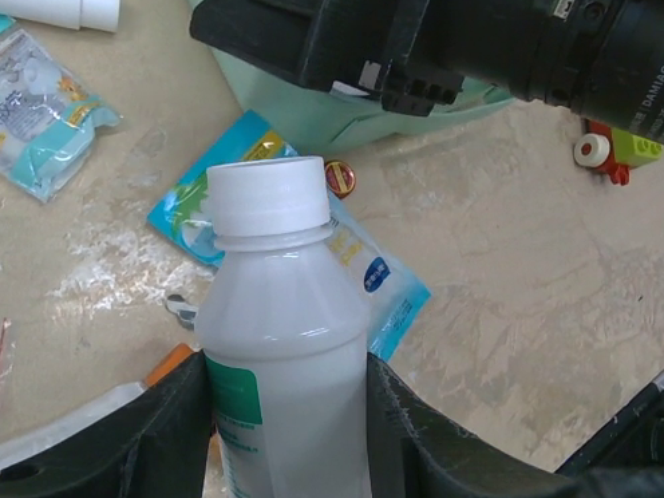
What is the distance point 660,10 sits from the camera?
0.521 feet

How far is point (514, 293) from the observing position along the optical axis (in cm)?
40.6

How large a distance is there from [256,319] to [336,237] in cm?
21.6

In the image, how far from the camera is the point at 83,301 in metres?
0.276

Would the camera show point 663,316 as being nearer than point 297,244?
No

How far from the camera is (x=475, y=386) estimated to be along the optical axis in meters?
0.372

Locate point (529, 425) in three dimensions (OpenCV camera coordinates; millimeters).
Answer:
(147, 131, 385)

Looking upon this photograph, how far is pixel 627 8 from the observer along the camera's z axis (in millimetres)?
162

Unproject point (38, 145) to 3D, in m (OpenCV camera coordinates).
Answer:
(-0.155, -0.054, 0.272)

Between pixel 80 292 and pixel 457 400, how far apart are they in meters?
0.254

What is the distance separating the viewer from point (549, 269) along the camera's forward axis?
1.403ft

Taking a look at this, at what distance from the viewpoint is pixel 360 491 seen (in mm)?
132

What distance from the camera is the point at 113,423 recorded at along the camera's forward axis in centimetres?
9.2

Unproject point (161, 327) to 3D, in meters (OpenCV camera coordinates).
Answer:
(-0.097, 0.044, 0.290)

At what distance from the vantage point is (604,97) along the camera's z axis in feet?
0.578

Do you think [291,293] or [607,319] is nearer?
[291,293]

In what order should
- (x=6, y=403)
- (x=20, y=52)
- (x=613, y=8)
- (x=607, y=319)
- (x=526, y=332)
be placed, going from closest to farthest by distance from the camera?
(x=613, y=8), (x=6, y=403), (x=20, y=52), (x=526, y=332), (x=607, y=319)

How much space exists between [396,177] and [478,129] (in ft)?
0.311

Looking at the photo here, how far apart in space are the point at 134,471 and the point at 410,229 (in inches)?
12.51

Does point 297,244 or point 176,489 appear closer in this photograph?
point 176,489

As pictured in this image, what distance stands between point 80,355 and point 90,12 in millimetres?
190

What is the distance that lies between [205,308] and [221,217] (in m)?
0.023

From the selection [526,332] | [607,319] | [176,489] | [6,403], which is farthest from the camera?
[607,319]
